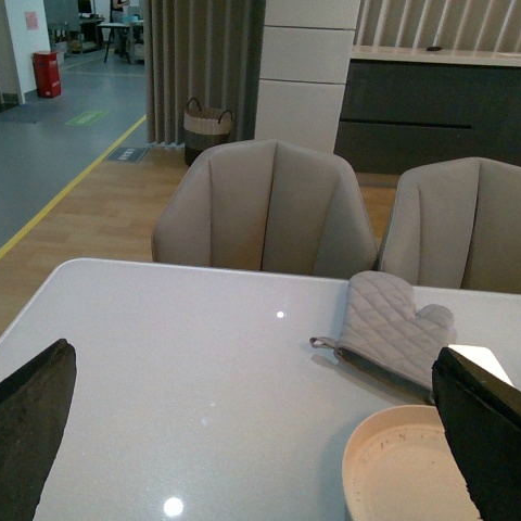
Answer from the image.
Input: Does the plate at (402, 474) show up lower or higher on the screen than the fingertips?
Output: lower
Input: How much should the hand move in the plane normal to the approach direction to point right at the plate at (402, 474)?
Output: 18.7 centimetres right; 33.7 centimetres down
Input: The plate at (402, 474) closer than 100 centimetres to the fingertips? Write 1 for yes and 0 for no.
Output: 1
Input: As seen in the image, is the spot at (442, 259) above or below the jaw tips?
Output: above
